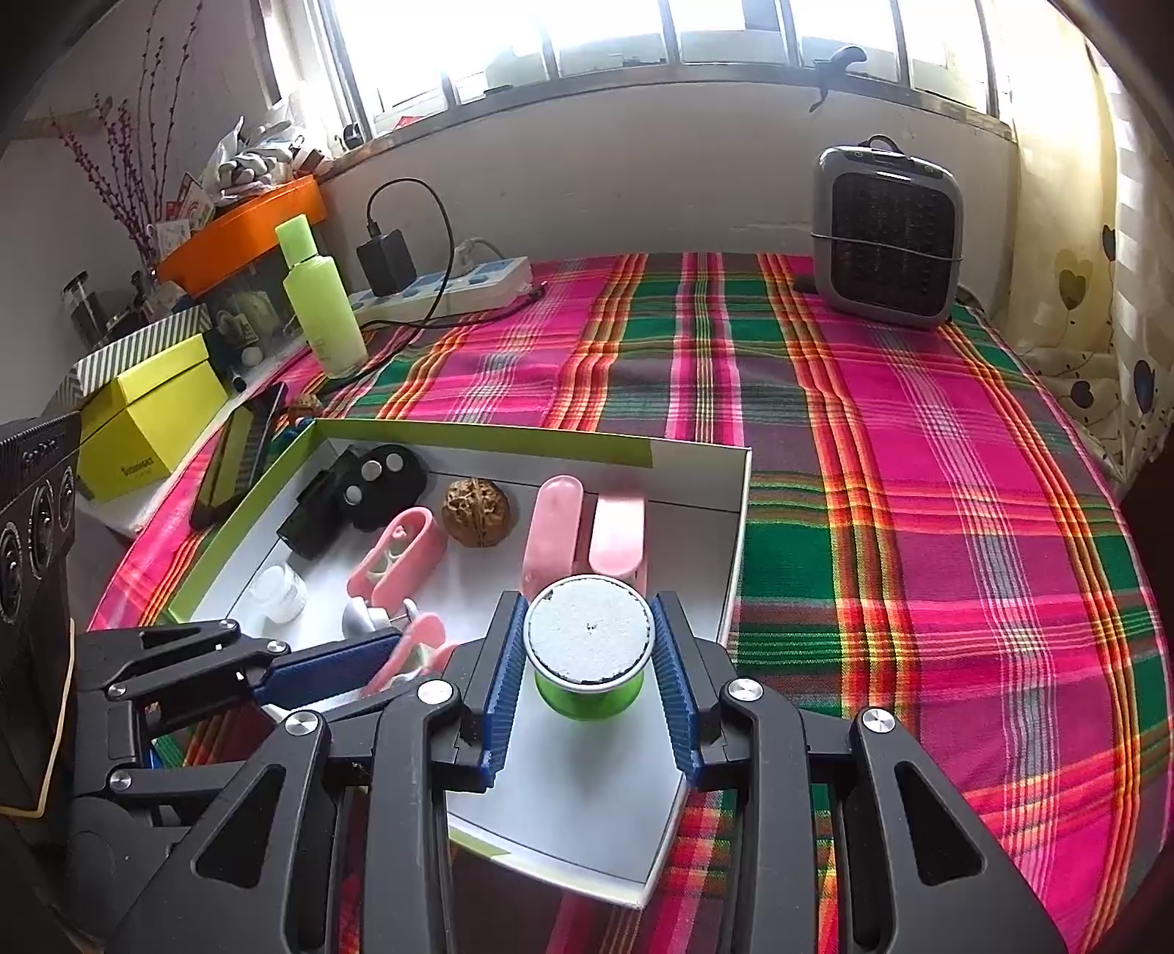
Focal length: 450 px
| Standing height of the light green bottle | 13.7 cm |
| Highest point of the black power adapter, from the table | 8.7 cm |
